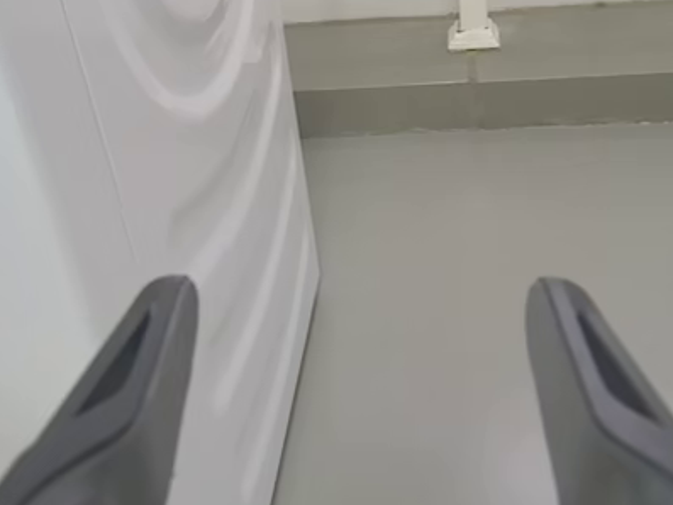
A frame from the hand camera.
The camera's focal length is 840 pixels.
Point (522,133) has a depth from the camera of 117.3 centimeters.
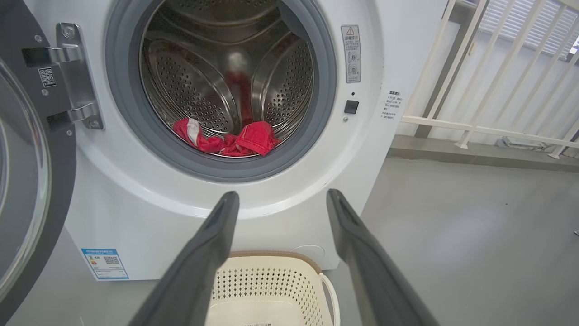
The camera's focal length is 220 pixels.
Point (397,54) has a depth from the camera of 33.4 centimeters.
